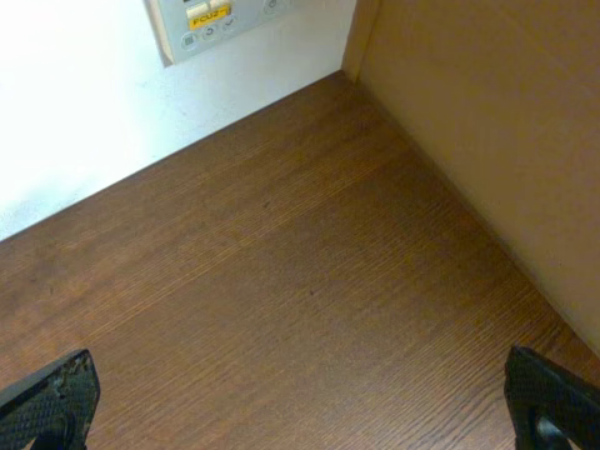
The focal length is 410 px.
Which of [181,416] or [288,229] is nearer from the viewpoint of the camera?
[181,416]

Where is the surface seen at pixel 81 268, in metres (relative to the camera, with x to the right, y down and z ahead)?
(-0.227, 0.045, 0.415)

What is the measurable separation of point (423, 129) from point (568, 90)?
0.178 m

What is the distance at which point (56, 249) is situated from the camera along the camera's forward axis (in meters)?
0.420

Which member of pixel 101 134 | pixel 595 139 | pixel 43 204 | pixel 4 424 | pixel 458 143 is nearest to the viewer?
pixel 4 424

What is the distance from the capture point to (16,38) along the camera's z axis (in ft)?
0.885

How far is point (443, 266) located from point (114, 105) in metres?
0.373

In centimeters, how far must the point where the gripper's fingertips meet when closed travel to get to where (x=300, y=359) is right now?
31.9

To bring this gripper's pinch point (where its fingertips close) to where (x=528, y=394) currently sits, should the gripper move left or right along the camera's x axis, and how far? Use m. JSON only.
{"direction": "right", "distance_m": 0.051}

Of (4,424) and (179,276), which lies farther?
(179,276)

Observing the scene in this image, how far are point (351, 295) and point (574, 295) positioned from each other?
0.235 m

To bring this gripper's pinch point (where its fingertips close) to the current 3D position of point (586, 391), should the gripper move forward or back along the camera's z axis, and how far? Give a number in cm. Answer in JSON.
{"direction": "back", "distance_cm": 2.3}

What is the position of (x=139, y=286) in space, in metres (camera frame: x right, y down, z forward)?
(-0.165, 0.064, 0.413)

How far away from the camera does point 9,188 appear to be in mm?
370

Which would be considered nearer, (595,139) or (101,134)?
(595,139)

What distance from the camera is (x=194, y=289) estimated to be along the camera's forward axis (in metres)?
0.417

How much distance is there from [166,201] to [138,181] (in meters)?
0.043

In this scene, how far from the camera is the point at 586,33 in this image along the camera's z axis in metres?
0.307

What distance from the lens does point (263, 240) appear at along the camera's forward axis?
17.48 inches

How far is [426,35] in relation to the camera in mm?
428

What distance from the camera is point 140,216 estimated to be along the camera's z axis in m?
0.443

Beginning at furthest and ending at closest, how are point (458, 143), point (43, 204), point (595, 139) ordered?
1. point (458, 143)
2. point (43, 204)
3. point (595, 139)

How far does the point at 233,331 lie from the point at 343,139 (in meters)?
0.265

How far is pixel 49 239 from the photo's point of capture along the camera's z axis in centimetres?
42.4

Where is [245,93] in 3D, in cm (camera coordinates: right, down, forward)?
(-6.3, -15.3, 46.9)

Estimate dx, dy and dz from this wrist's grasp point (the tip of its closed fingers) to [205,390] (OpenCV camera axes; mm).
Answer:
(-87, 122, 286)

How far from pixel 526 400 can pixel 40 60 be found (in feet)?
1.161
